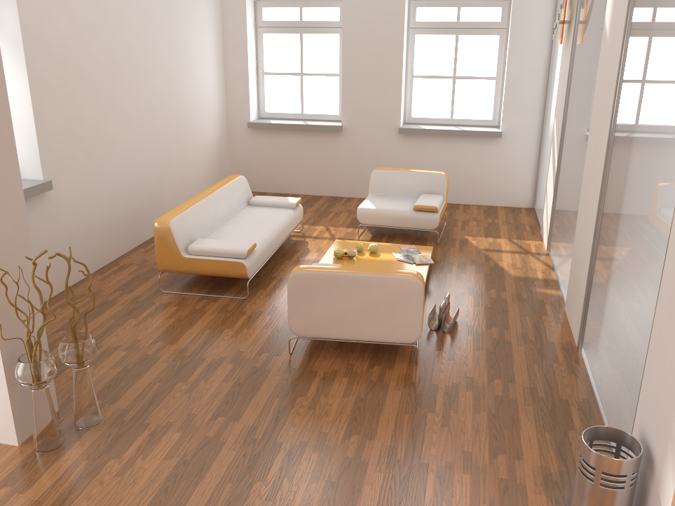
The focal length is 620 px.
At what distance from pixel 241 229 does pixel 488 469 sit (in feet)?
11.6

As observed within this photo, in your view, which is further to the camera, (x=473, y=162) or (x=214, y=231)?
(x=473, y=162)

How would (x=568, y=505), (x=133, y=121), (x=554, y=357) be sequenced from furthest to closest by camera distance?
(x=133, y=121) > (x=554, y=357) > (x=568, y=505)

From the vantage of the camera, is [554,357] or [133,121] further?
[133,121]

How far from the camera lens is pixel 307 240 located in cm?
686

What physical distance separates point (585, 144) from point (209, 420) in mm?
3518

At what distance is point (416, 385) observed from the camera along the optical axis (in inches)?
158

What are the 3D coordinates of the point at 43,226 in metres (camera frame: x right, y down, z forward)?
(-2.43, -0.22, 5.14)

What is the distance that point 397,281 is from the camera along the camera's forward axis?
4.05 meters

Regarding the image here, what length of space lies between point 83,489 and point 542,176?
20.5ft

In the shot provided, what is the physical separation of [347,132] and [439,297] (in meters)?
3.78

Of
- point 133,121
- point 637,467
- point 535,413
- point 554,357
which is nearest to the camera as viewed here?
point 637,467

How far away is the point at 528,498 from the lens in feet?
9.93

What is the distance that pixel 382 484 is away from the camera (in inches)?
123

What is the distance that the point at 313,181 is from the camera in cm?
879

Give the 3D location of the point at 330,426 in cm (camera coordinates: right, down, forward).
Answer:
(-4, 100, 358)

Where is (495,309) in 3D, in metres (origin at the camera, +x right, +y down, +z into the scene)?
(1.31, 0.47, 5.15)

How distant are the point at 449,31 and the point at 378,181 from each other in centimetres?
240

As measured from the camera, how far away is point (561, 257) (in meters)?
5.66

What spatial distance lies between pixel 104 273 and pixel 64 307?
78cm

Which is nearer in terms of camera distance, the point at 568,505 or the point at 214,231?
the point at 568,505

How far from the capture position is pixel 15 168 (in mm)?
3212

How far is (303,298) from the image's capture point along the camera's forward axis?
13.7ft
